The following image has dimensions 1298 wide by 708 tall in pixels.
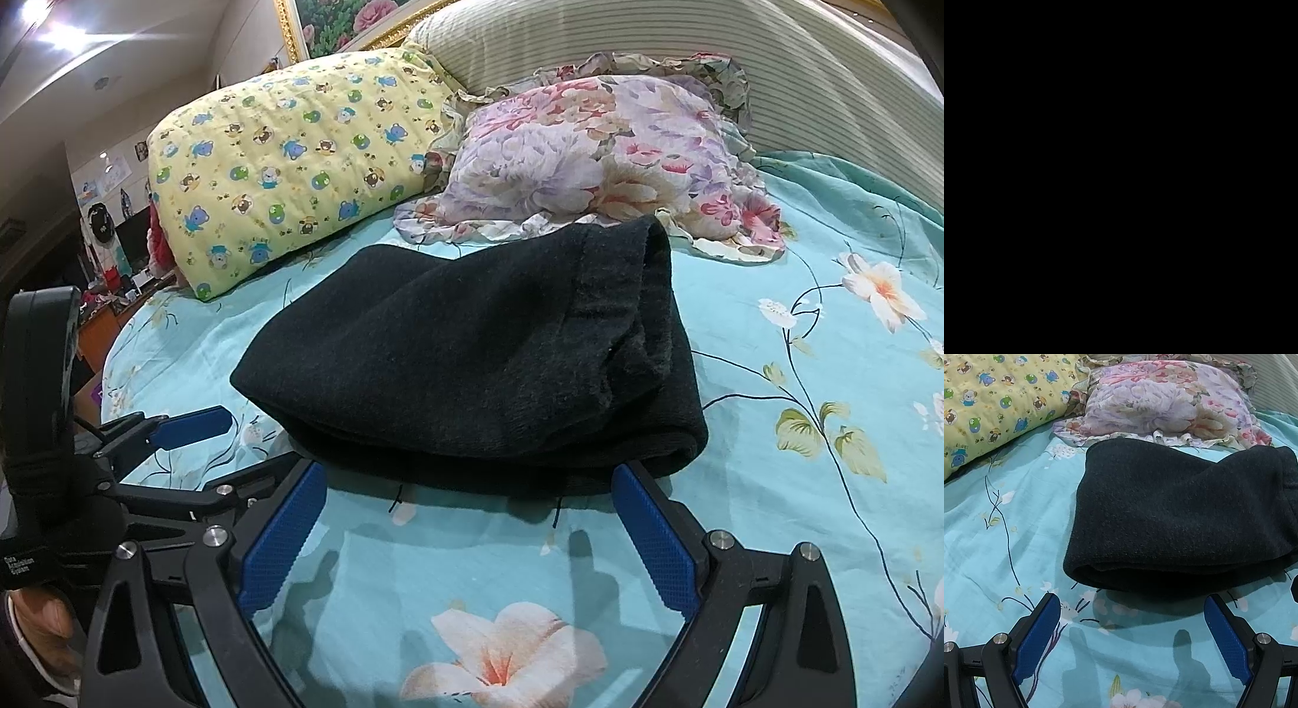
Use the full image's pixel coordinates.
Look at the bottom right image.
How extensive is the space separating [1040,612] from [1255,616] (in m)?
0.153

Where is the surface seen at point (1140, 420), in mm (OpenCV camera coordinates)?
(36, -215, 362)

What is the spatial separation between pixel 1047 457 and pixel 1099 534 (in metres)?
0.253

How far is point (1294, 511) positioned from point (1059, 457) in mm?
328

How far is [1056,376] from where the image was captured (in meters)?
0.349

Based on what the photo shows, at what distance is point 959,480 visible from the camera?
26.1 centimetres

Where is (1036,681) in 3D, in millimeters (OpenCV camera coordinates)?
(-56, 96, 99)

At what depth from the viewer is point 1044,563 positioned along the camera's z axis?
174 millimetres

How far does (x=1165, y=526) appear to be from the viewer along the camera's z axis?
0.359 feet

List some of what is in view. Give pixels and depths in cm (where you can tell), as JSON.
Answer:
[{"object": "striped white bolster", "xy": [1287, 370]}, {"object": "floral ruffled pillow", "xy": [1170, 400], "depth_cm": 33.9}, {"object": "turquoise floral bedsheet", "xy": [968, 548], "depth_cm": 18.3}, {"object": "yellow cartoon-print pillow", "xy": [968, 400]}]

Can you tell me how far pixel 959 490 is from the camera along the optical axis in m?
0.243

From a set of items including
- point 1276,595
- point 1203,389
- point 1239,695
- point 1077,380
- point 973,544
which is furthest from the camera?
point 1077,380

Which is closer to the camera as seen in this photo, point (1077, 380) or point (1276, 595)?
point (1276, 595)

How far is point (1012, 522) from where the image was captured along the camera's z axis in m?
0.210

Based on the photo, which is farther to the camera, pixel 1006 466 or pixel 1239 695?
pixel 1006 466

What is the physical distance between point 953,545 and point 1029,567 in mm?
116

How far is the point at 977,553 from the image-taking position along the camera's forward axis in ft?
0.591

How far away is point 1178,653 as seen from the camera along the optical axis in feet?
0.373
